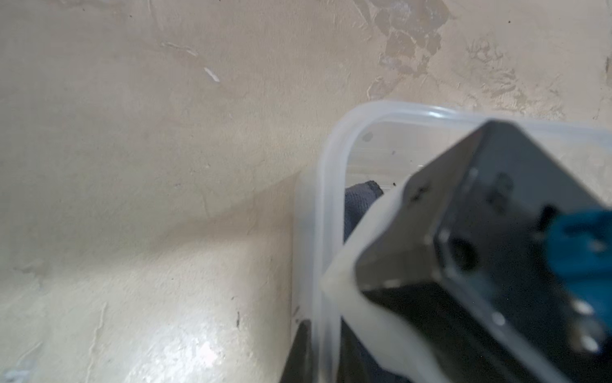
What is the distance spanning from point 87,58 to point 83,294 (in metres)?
0.103

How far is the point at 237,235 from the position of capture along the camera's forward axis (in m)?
0.159

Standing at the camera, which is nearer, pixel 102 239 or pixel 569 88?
pixel 102 239

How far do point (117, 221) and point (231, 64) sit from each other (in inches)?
3.75

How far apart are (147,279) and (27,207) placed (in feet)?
0.187

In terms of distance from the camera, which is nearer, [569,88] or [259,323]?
[259,323]

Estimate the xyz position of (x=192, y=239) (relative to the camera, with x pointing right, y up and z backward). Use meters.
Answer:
(-0.059, -0.023, -0.151)

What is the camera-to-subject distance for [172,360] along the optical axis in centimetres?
15.0

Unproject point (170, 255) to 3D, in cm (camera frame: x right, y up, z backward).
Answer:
(-6.9, -3.0, -14.8)

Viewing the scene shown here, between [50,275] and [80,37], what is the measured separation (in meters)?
0.103

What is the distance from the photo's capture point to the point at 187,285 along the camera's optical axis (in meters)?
0.152

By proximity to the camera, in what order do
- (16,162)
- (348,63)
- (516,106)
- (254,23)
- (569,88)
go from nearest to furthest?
(16,162), (254,23), (348,63), (516,106), (569,88)

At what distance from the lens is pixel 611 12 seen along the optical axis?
13.29 inches

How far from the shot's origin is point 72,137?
13.3 centimetres

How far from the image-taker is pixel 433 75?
0.209 meters

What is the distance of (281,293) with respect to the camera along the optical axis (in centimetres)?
16.7

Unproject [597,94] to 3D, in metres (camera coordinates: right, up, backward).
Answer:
(0.379, 0.118, -0.322)

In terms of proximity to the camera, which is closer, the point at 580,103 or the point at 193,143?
the point at 193,143

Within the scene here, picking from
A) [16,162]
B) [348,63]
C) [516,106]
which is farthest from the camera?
[516,106]

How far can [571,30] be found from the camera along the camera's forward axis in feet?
0.976

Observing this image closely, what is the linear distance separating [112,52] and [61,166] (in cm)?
5.5

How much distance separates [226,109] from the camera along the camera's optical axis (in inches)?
6.08
